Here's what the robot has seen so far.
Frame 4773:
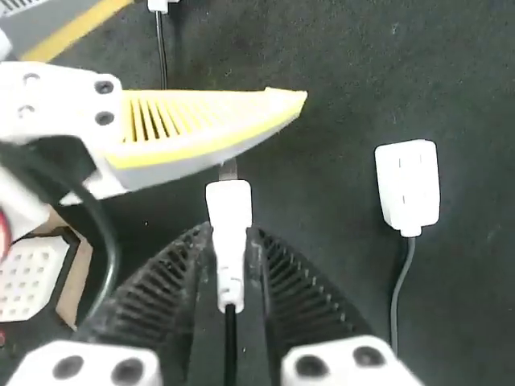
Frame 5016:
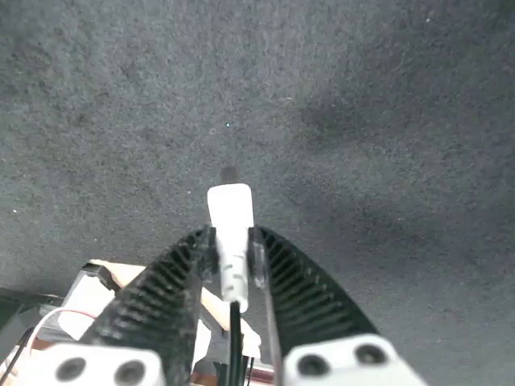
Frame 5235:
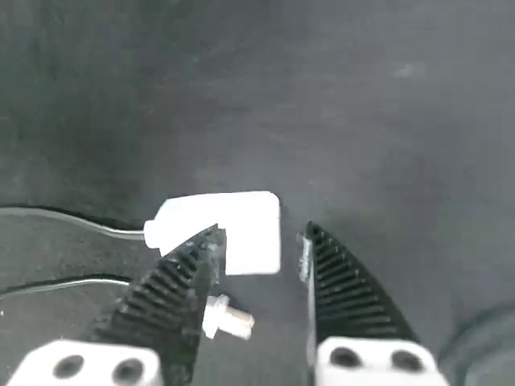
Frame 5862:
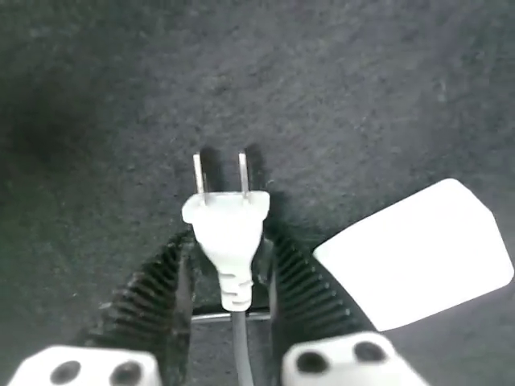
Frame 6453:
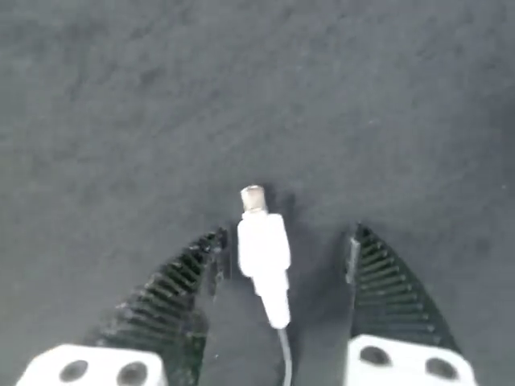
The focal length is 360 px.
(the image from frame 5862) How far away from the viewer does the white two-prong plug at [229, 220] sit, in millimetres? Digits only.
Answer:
105
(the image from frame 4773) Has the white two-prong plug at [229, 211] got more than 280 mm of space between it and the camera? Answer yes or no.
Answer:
No
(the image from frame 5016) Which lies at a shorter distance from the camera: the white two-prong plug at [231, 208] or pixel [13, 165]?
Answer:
white two-prong plug at [231, 208]
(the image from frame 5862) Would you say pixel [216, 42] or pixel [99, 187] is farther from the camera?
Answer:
pixel [99, 187]
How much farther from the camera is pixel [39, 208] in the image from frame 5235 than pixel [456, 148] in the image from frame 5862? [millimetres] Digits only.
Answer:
60
